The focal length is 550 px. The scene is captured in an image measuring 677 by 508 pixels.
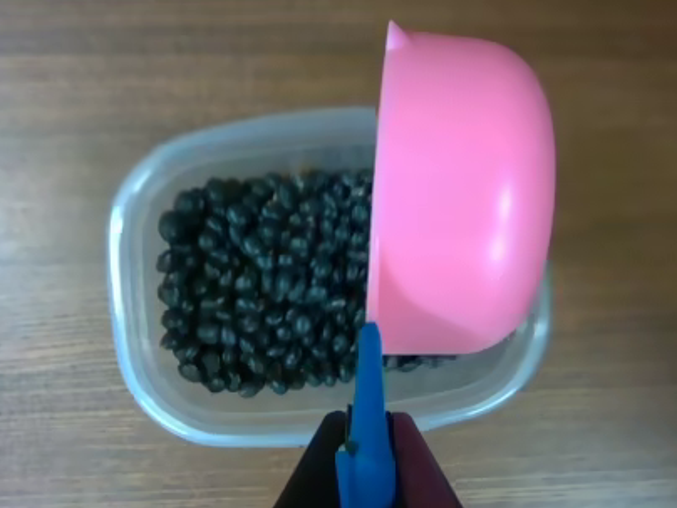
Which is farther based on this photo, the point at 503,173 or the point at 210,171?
the point at 210,171

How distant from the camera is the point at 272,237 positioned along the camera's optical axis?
21.9 centimetres

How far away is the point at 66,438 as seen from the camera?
27.1 cm

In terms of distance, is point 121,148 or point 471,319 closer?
point 471,319

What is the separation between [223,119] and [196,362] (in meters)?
0.119

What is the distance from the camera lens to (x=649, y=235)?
277 millimetres

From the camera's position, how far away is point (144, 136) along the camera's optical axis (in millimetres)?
267

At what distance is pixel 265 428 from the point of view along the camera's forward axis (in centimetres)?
20.3

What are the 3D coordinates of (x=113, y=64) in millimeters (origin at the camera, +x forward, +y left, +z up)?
(266, 109, 92)

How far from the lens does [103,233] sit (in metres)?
0.268

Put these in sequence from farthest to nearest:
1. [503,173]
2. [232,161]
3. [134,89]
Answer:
[134,89] → [232,161] → [503,173]

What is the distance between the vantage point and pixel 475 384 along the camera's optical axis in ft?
0.680

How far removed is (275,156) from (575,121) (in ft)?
0.539

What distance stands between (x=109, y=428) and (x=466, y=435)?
177 millimetres

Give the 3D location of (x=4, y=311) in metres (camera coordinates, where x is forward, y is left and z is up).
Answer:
(0.268, 0.159, -0.027)

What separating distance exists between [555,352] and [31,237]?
0.875ft

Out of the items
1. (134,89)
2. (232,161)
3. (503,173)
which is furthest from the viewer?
(134,89)

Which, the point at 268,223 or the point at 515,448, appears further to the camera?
the point at 515,448

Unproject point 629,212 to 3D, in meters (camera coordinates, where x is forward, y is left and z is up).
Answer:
(0.276, -0.154, 0.022)

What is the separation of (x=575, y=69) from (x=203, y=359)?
23.1 cm

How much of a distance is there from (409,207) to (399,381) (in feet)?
0.464

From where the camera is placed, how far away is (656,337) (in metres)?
0.279

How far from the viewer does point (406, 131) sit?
0.104 metres
